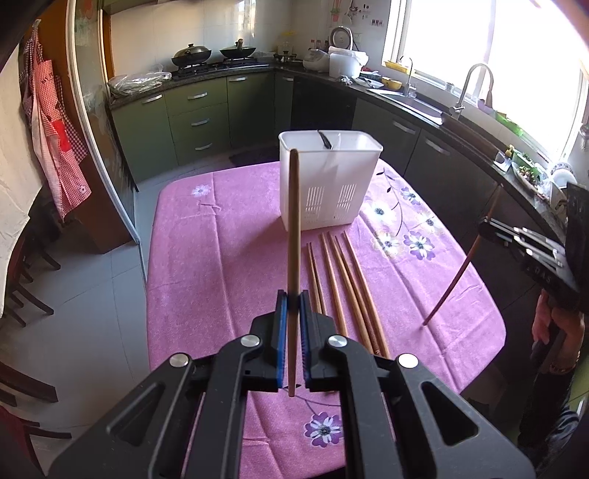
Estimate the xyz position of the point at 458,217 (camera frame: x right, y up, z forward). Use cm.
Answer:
(72.4, 10.5, 78.8)

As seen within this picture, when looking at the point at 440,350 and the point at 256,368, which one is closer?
the point at 256,368

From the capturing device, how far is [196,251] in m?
0.353

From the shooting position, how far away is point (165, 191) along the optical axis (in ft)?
1.471

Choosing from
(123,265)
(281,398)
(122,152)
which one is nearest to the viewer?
(281,398)

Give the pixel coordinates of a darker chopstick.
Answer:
(455,280)

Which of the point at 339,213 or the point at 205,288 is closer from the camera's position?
the point at 205,288

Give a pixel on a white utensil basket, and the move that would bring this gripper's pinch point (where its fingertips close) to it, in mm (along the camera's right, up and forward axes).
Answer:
(330, 181), offset (55, 122, 185)

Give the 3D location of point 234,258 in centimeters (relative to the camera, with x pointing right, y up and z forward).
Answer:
(-9.1, -2.6, 34.9)

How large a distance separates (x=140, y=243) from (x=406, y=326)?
1.490 metres

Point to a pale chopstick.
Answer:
(293, 228)

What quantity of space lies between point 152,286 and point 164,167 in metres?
1.656

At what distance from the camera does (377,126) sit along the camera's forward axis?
0.966m

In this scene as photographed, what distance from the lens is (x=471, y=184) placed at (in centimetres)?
67.3

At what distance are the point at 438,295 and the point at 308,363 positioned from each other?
1.165 feet

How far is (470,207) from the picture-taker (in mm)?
713

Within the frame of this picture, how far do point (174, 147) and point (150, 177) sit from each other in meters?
0.323

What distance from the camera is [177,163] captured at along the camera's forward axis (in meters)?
1.625

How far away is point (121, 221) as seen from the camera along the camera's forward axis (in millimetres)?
1065

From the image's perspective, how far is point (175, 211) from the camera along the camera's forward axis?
16.16 inches
